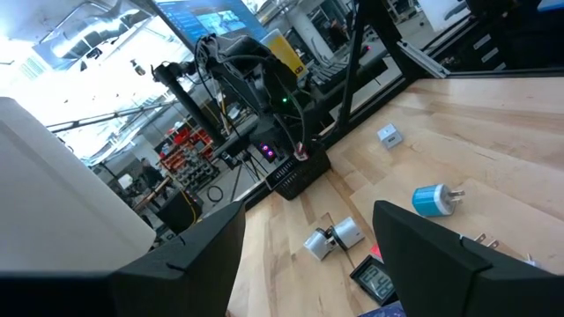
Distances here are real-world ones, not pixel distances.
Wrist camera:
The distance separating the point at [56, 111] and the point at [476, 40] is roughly 4.415 m.
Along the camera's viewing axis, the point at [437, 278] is 0.069 m out.
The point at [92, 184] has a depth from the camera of 0.356 m.
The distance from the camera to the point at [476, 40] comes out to 0.697 m.
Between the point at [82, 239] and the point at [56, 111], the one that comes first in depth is the point at [82, 239].
